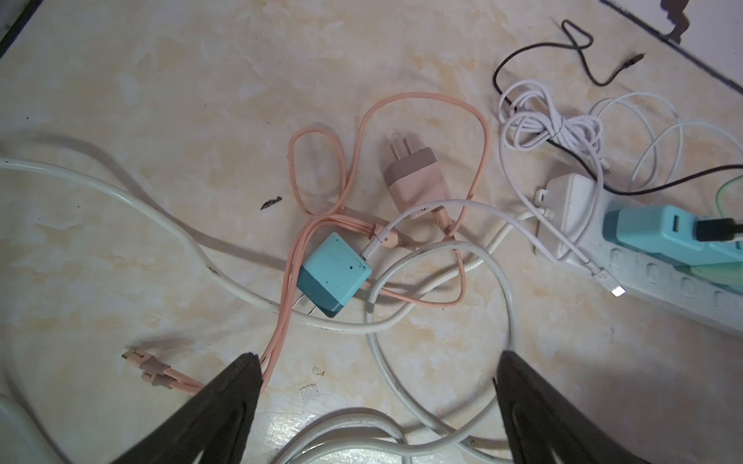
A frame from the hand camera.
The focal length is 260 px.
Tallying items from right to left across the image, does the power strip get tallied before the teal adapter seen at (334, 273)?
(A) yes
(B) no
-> (A)
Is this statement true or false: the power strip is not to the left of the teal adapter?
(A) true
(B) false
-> (A)
